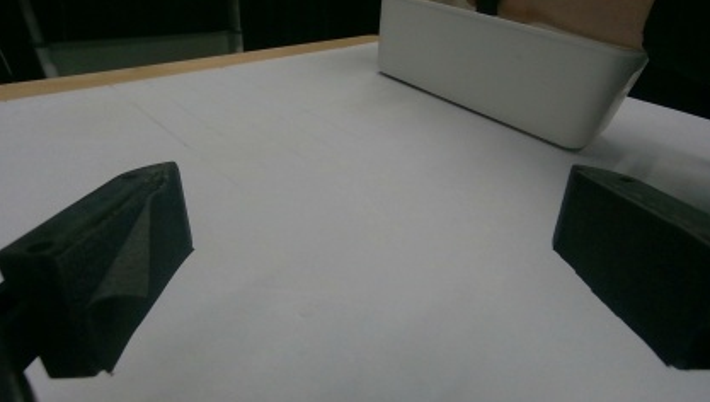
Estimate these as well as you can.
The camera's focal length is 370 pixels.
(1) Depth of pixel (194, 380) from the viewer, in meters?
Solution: About 0.146 m from the camera.
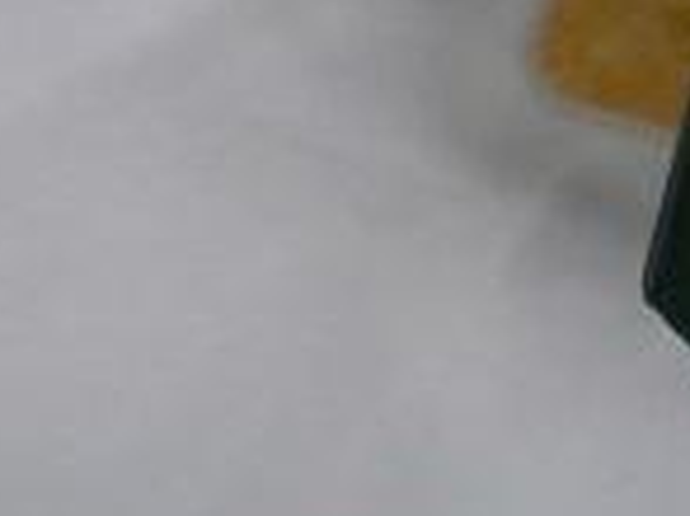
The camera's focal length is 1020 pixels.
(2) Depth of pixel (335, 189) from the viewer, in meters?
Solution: About 0.246 m from the camera.
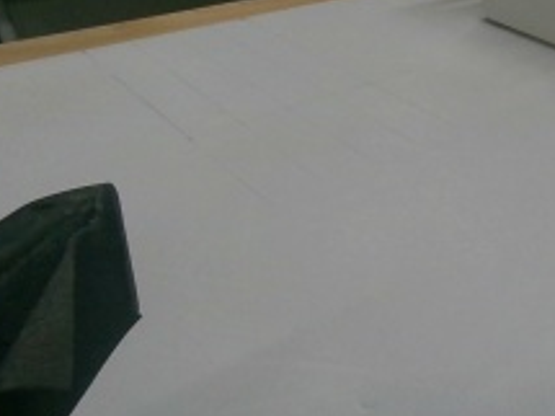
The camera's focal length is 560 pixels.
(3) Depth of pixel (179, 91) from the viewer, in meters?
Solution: About 0.356 m from the camera.
